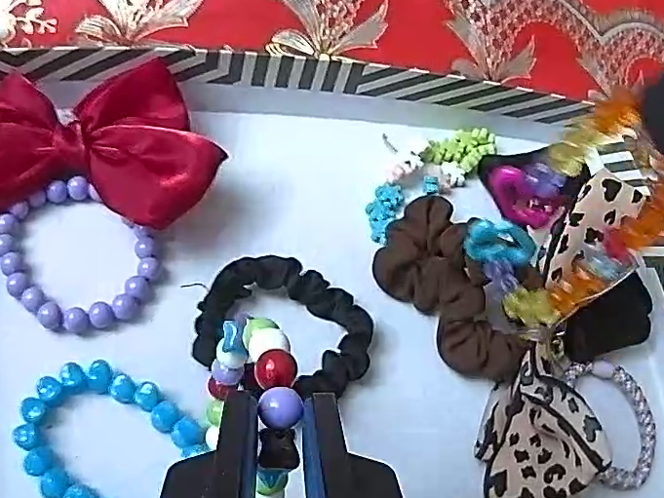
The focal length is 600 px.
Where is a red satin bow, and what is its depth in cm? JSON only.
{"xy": [134, 144], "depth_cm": 22.8}
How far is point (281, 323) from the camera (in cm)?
22.8
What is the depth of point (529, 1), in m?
0.35
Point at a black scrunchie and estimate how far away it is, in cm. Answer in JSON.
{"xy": [344, 364], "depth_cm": 21.6}
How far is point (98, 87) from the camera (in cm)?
23.6
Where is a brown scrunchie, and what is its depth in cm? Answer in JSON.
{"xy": [426, 268], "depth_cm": 22.9}
